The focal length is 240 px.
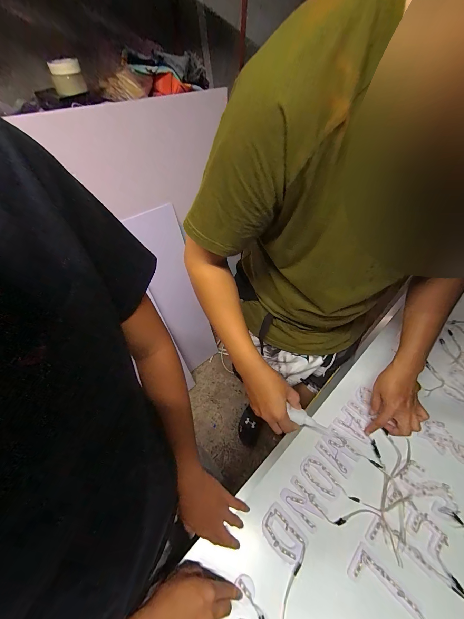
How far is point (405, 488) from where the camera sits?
0.499m

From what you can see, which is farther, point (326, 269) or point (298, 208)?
point (326, 269)

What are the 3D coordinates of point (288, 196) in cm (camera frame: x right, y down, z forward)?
(6.7, -13.5, 29.1)

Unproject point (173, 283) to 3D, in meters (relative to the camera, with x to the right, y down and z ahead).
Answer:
(-0.303, -0.136, 1.261)

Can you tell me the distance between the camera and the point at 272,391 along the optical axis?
0.445 meters

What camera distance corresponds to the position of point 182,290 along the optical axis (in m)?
1.283

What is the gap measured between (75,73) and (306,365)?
3.928 ft

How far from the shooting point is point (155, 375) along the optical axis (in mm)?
378

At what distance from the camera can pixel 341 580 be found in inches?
16.56

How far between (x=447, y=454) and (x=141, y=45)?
6.087 feet

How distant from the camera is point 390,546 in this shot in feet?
1.457

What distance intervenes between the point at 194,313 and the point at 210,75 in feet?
4.630

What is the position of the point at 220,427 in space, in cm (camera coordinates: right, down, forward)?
(-5.9, 62.0, 129.1)

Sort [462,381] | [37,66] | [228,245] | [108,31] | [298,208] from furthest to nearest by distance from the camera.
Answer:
[108,31]
[37,66]
[462,381]
[228,245]
[298,208]

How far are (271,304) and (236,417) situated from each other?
971mm

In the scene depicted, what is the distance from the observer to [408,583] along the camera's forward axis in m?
0.415

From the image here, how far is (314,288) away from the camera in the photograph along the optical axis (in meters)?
0.429

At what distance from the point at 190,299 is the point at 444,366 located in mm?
1048

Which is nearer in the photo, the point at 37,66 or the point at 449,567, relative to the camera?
the point at 449,567

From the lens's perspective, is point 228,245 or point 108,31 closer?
point 228,245

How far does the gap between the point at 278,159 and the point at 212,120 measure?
893mm

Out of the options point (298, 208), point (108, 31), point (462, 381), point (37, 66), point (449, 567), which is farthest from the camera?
point (108, 31)

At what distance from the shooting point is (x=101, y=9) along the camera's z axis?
1063 millimetres
